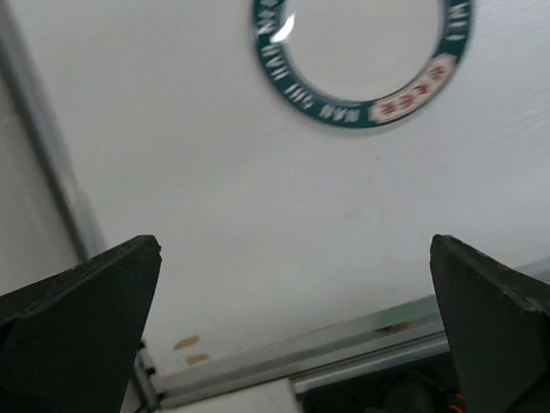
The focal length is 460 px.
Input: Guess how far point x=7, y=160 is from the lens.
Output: About 51.5 centimetres.
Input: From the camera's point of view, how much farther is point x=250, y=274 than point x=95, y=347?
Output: About 32.5 centimetres.
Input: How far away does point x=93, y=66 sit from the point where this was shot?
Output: About 45.3 centimetres.
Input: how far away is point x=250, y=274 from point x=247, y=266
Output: About 0.8 centimetres.
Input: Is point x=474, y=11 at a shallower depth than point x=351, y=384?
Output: Yes.
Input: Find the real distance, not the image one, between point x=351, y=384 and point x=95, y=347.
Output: About 35.3 centimetres.
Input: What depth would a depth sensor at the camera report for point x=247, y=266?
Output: About 43.5 centimetres.
